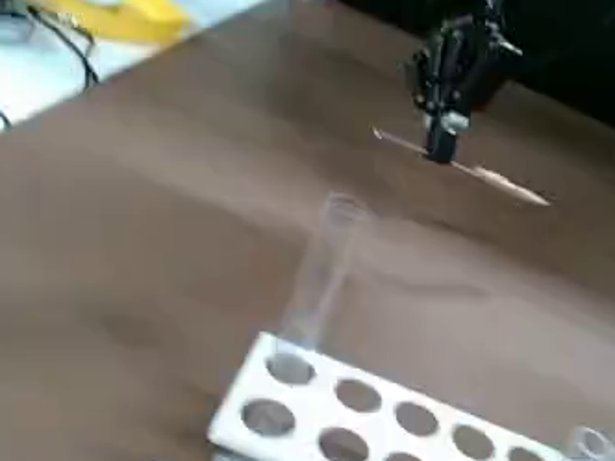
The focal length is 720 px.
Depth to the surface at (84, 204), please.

553 mm

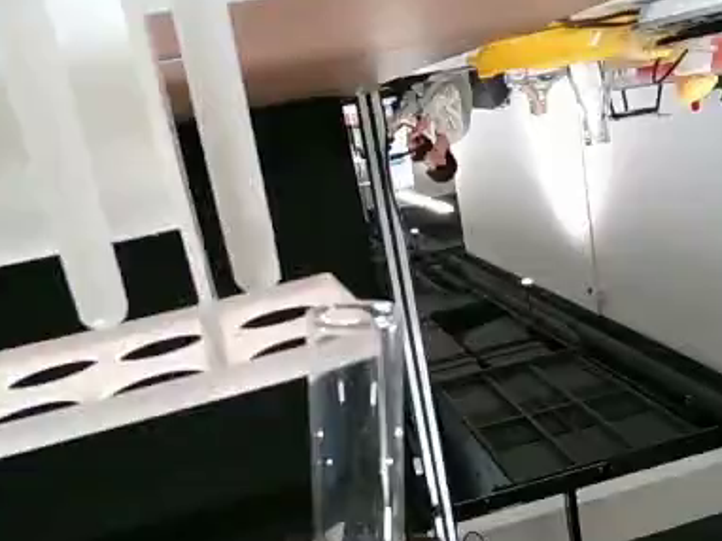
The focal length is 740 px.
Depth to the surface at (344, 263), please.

1432 mm

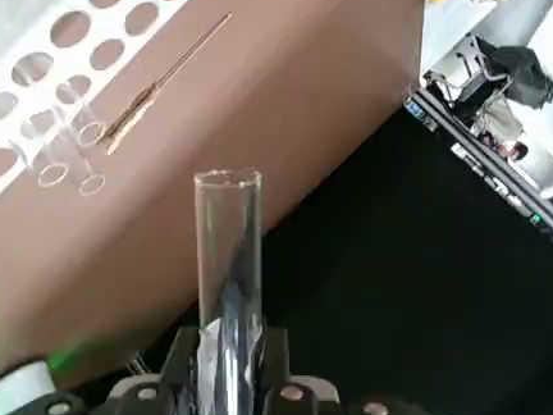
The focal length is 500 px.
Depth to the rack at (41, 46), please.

236 mm

